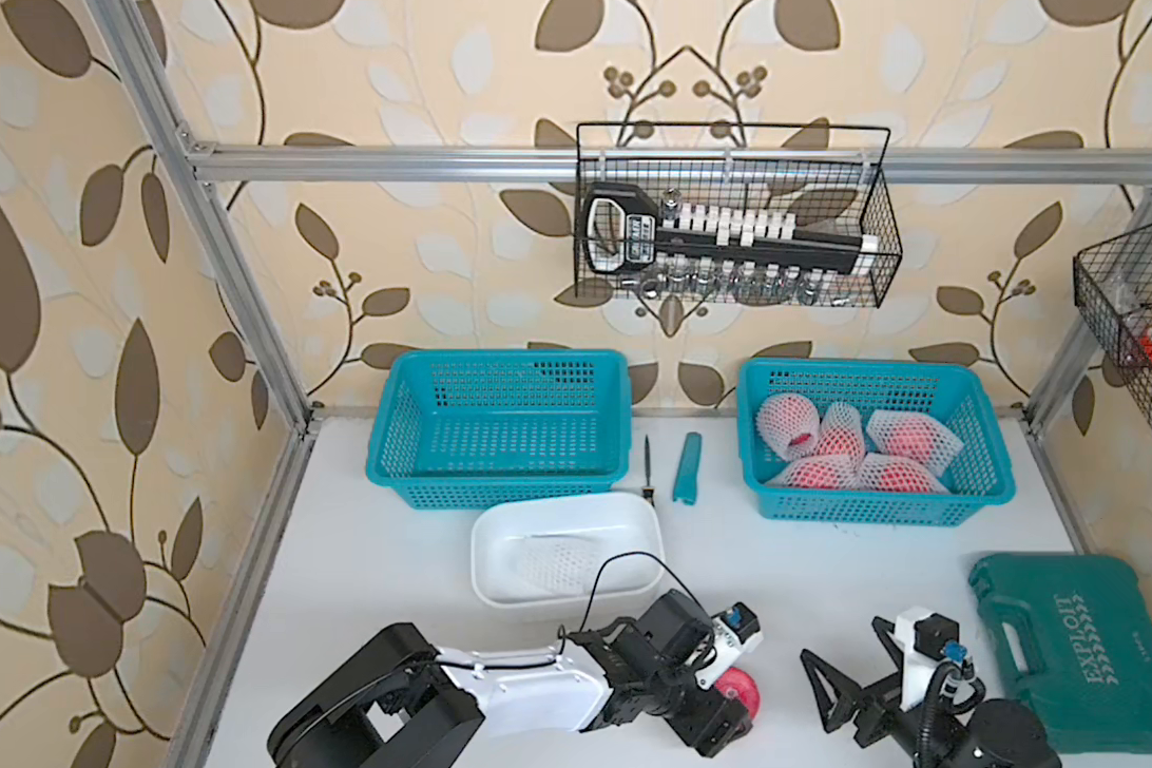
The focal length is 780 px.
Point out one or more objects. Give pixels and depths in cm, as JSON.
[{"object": "green tool case", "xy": [1087, 654], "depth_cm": 90.4}, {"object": "teal knife sheath", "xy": [687, 475], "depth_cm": 115.6}, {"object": "black white tool set", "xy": [627, 226], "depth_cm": 84.7}, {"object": "back black wire basket", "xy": [680, 213], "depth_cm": 82.6}]
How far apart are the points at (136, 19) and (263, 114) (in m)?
0.142
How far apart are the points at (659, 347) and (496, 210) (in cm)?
31.7
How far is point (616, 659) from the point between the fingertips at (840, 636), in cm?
25.6
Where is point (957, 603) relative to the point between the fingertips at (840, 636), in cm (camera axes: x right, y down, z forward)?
21.8, -0.1, 22.3
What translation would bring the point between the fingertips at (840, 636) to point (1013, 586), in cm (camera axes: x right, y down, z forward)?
26.4, -3.2, 17.0
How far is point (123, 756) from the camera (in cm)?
83.8
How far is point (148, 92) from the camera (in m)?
0.863
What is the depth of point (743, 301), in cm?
113.4
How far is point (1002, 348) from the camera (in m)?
1.175
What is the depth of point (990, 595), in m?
0.971
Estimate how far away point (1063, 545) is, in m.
1.070
